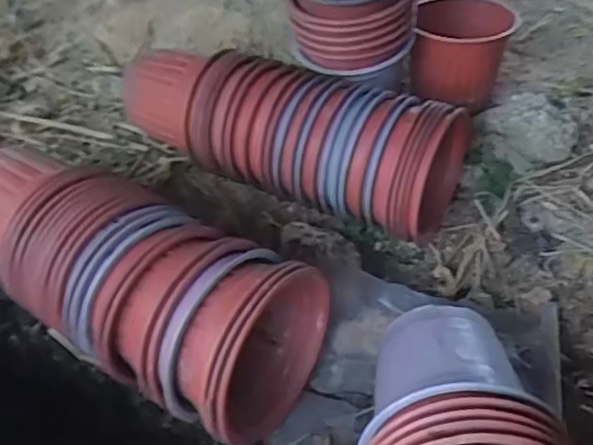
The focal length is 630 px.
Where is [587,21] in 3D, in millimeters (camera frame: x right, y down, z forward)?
(573, -395, 1213)

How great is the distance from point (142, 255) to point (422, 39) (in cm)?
56.5

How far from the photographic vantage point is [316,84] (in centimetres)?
79.5

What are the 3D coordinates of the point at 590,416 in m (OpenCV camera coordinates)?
(0.307, 0.203, 0.643)

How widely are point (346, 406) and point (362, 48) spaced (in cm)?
46.4

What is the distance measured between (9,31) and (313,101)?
77.4cm

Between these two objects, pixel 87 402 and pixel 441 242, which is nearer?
pixel 87 402

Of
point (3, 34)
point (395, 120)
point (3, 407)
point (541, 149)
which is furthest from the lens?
point (3, 34)

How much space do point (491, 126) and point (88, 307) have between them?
63.2 cm

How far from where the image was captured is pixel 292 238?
801 millimetres

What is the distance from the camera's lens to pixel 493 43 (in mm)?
905

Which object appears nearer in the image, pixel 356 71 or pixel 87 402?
pixel 87 402

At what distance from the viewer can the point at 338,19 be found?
2.615 feet

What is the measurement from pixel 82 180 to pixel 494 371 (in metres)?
0.441

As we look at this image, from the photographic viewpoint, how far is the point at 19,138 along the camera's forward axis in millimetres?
1068

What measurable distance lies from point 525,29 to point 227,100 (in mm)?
695

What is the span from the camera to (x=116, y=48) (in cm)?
126.2

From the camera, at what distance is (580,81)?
1012 mm

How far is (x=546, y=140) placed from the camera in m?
0.917

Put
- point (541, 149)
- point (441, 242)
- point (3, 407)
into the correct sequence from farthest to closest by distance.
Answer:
point (541, 149), point (441, 242), point (3, 407)

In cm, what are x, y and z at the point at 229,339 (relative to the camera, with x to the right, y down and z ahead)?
(-5.7, 10.1, 54.2)

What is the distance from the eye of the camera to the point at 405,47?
0.831m

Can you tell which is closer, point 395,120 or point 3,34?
point 395,120
